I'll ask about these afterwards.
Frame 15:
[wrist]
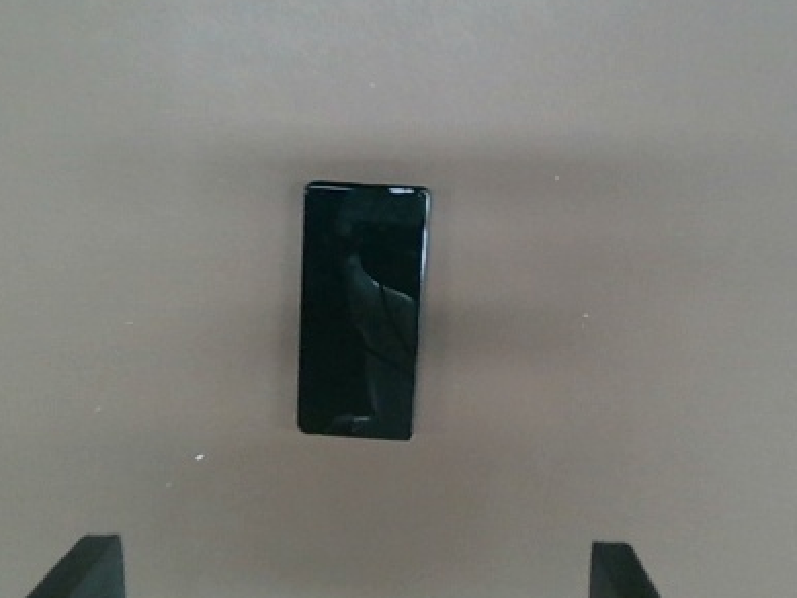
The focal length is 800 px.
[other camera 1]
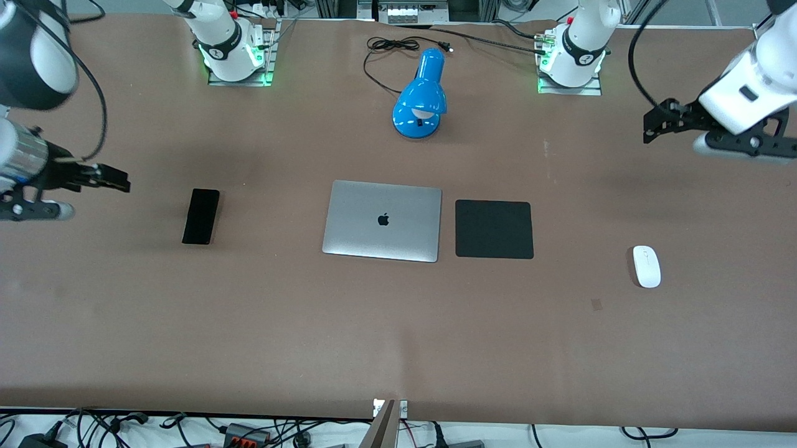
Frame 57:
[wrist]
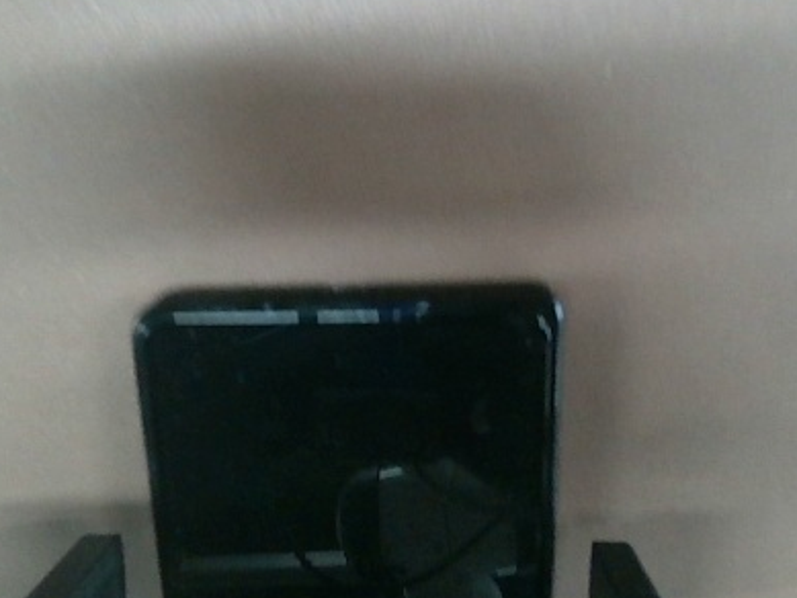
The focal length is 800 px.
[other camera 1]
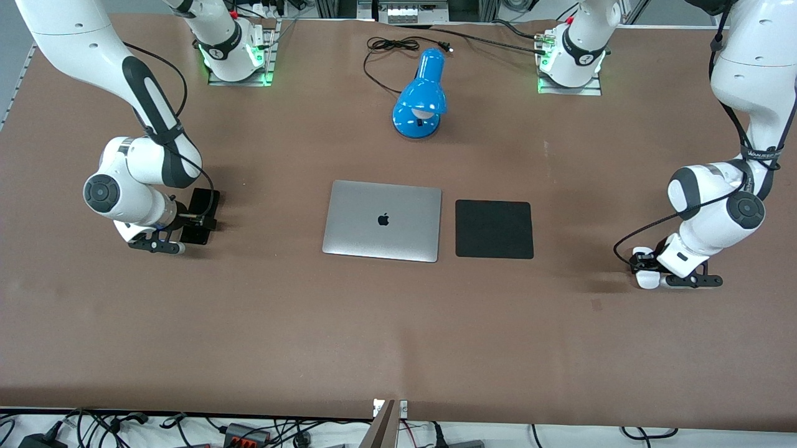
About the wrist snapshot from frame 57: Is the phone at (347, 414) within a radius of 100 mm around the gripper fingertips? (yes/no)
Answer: yes
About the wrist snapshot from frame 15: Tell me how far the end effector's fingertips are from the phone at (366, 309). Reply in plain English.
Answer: The phone at (366, 309) is 307 mm away.
